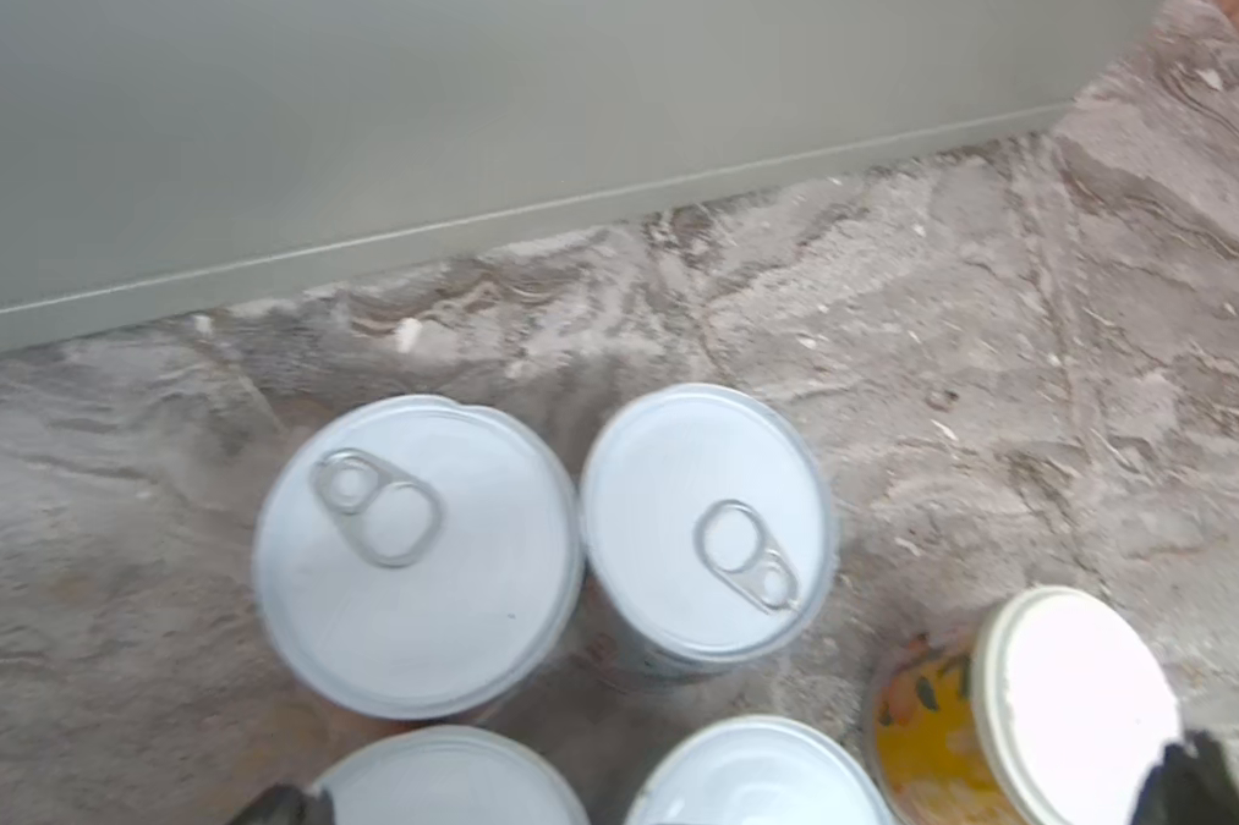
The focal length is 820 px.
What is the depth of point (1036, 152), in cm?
45.9
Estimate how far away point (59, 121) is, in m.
0.186
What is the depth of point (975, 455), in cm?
35.2
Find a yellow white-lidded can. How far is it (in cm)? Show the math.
Position in the image: (1068, 710)
Opposite edges: (873, 707), (1182, 729)
Size in the image = sqrt((1182 - 873)^2 + (729 - 707)^2) = 310 px
Real size ≈ 9.0 cm
Depth = focal length * real size / size in the image = 820 * 9.0 / 310 = 23.8 cm
